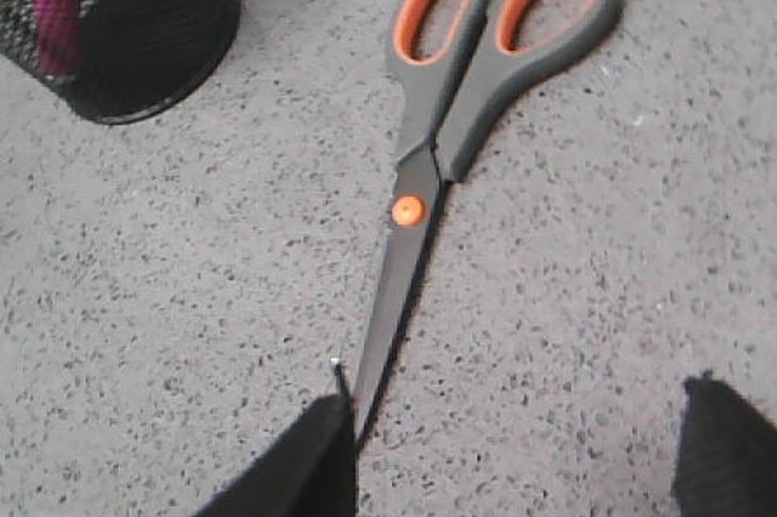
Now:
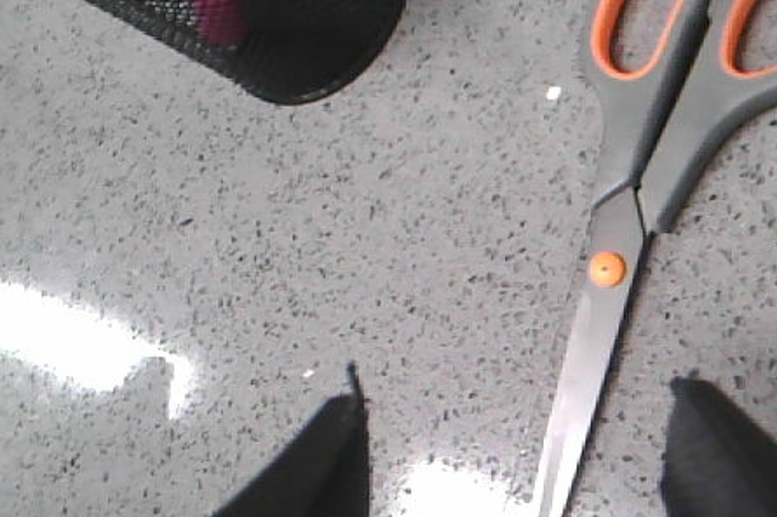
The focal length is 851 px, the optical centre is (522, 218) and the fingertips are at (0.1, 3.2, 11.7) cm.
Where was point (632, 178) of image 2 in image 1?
[430, 137]
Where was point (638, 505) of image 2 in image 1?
[437, 404]
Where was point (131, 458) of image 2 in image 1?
out of view
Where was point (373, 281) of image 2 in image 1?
[195, 258]
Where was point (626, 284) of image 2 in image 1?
[425, 222]
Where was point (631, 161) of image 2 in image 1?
[429, 122]
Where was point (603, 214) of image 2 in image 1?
[406, 170]
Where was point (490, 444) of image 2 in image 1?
[302, 378]
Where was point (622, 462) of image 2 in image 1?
[423, 370]
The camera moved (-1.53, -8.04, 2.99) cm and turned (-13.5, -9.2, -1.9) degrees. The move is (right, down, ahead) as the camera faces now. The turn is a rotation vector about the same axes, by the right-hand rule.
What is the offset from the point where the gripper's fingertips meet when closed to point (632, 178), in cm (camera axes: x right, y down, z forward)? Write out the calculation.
In image 1: (430, 137)
Lens distortion: small
With the camera's turn undone = (430, 137) rotated by (13.5, 9.2, 1.9) degrees = (573, -74)
Disparity in y = -74 - 178 = -252 px
Pixels from centre = -74 - 218 = -292 px
Depth = (focal length * move down - pixels from centre * move ahead) / disparity = (851 * (-8.04) - (-292) * 2.99) / (-252) = (-6842.04 - (-873.08)) / (-252) = -5968.96 / (-252) = 23.7 cm
Right of the camera = (x - centre x) * depth / focal length = (632 - 522) * 23.7 / 851 = 3.1 cm
Down from the camera = (y - centre y) * depth / focal length = (178 - 218) * 23.7 / 851 = -1.1 cm
From the fingertips = (right, down, depth) - fingertips = (3.1, -1.1, 23.7) - (0.1, 3.2, 11.7) = (3.0, -4.3, 12.0) cm
Between the fingers? no
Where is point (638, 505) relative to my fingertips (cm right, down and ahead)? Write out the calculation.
In image 1: (437, 404)
Lens distortion: small
With the camera's turn undone = (437, 404) rotated by (13.5, 9.2, 1.9) degrees = (572, 199)
Disparity in y = 199 - 505 = -306 px
Pixels from centre = 199 - 218 = -19 px
Depth = (focal length * move down - pixels from centre * move ahead) / disparity = (851 * (-8.04) - (-19) * 2.99) / (-306) = (-6842.04 - (-56.81)) / (-306) = -6785.23 / (-306) = 22.2 cm
Right of the camera = (x - centre x) * depth / focal length = (638 - 522) * 22.2 / 851 = 3.0 cm
Down from the camera = (y - centre y) * depth / focal length = (505 - 218) * 22.2 / 851 = 7.5 cm
From the fingertips = (right, down, depth) - fingertips = (3.0, 7.5, 22.2) - (0.1, 3.2, 11.7) = (2.9, 4.3, 10.5) cm
Between the fingers? no
